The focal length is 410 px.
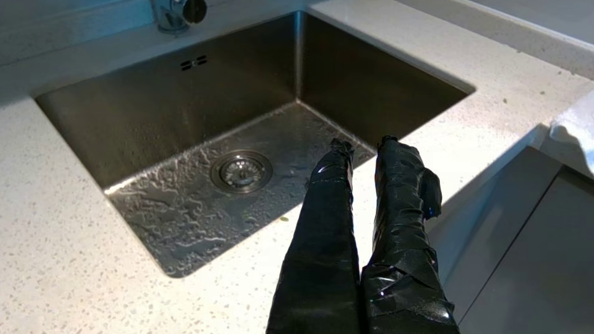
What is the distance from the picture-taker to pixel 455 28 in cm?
73.9

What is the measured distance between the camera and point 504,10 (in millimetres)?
687

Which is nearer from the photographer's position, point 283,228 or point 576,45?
point 283,228

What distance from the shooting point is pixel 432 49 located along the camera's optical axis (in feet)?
2.216

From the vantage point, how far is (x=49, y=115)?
584mm

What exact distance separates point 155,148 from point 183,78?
136 mm

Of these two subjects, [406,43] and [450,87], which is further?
[406,43]

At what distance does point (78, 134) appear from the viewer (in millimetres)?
628

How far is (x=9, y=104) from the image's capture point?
0.534 metres

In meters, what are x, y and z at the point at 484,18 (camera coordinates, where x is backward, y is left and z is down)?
(-0.707, -0.327, -0.258)

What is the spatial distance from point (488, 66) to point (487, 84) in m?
0.058

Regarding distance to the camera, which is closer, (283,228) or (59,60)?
(283,228)

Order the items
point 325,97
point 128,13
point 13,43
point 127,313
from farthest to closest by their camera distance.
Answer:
1. point 325,97
2. point 128,13
3. point 13,43
4. point 127,313

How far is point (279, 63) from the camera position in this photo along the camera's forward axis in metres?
0.841

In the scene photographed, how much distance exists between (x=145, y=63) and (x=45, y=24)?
5.90 inches

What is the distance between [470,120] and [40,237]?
0.510 metres

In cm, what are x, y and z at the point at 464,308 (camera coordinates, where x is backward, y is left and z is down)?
(-84.0, -36.3, 30.7)

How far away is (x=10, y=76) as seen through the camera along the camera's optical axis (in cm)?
58.2

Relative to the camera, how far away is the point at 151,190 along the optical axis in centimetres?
72.1

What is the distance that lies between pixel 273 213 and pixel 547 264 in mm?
463

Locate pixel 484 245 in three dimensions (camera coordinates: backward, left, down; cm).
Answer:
(-72.1, -34.6, 14.5)

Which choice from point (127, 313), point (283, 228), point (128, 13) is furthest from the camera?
point (128, 13)

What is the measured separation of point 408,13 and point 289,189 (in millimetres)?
407
